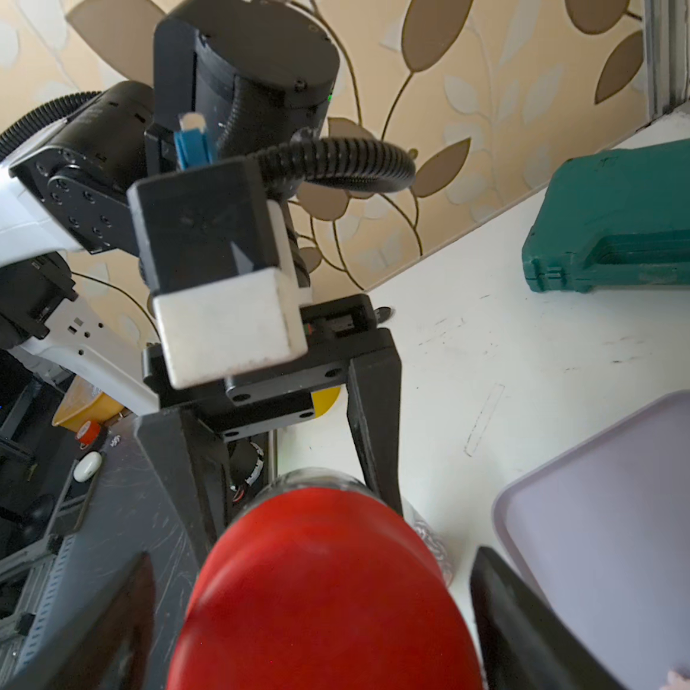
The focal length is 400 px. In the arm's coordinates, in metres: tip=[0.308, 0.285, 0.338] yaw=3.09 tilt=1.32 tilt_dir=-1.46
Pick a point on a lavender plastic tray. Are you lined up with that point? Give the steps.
Lavender plastic tray: at (647, 505)
Spot straight below the gripper: (304, 576)
Gap right in the image ~ 0.127 m
Gap up in the image ~ 0.120 m
Image right, in the arm's axes = (cos(yaw), sin(yaw)) = (cos(3.09), sin(3.09)) = (-0.999, 0.052)
Image up, in the arm's axes = (-sin(yaw), cos(yaw)) = (-0.052, -0.999)
Move = gap right * image right + gap up * image up = 0.127 * (-0.999, 0.052) + 0.120 * (-0.052, -0.999) = (-0.133, -0.113) m
New position = tip + move = (0.308, 0.285) + (-0.133, -0.113) = (0.175, 0.172) m
Length of the move = sqrt((-0.133)**2 + (-0.113)**2) = 0.175 m
Lined up (within 0.02 m)? 0.175 >= 0.02, so no
